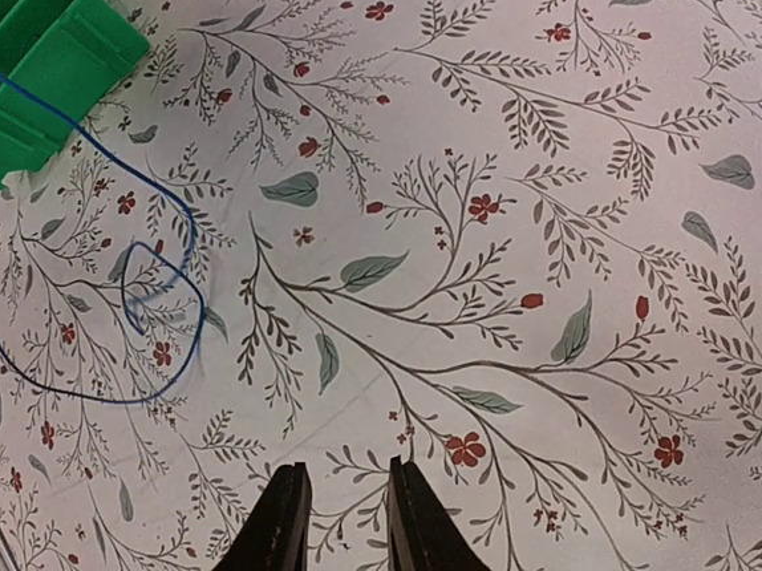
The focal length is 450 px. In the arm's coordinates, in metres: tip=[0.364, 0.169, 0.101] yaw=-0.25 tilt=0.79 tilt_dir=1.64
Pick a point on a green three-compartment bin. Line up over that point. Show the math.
Green three-compartment bin: at (49, 33)
Where the gripper would land: (412, 435)
Gap right in the image ≈ -0.209 m
Gap up in the image ≈ 0.238 m
Image right, in the arm's axes = (cos(yaw), sin(yaw)) = (cos(-0.25), sin(-0.25)) = (0.969, -0.247)
Image up, in the arm's axes = (-sin(yaw), cos(yaw)) = (0.247, 0.969)
Move = gap right * image right + gap up * image up = -0.209 * (0.969, -0.247) + 0.238 * (0.247, 0.969) = (-0.144, 0.282) m
New position = tip + move = (0.364, 0.169) + (-0.144, 0.282) = (0.220, 0.451) m
Length of the move = sqrt((-0.144)^2 + 0.282^2) = 0.317 m
Lined up before the move (within 0.02 m)? 0.317 >= 0.02, so no
